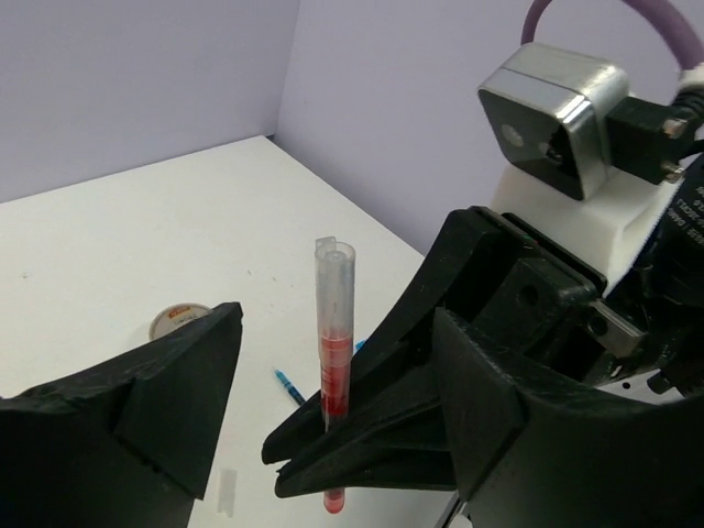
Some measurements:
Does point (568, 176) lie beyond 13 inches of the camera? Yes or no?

no

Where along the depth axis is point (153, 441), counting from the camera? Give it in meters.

Its depth is about 0.087 meters.

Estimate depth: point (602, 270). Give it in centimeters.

Somewhere near 14.2 centimeters.

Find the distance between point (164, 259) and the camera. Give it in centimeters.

It's about 61.3 centimeters away.

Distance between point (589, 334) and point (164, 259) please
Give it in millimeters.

Roughly 583 millimeters.

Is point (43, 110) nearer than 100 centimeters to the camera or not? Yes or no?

yes

